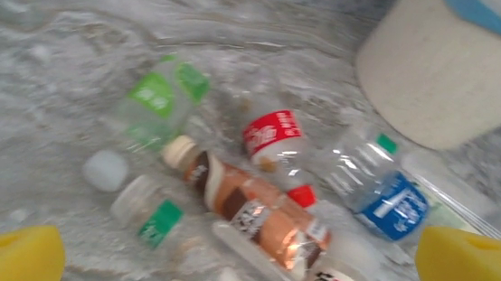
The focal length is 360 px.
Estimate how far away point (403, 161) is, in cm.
44.9
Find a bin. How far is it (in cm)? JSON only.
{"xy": [438, 68], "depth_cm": 43.7}
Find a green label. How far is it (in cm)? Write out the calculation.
Pixel: (153, 217)
Edge pixels: (146, 241), (175, 205)
Apparent size = sqrt((175 - 146)**2 + (241 - 205)**2) = 46 px
Real size ~ 3.4 cm
Depth = focal length * real size / apparent size = 360 * 3.4 / 46 = 26.6 cm
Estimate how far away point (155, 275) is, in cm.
28.6
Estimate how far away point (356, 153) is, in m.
0.411
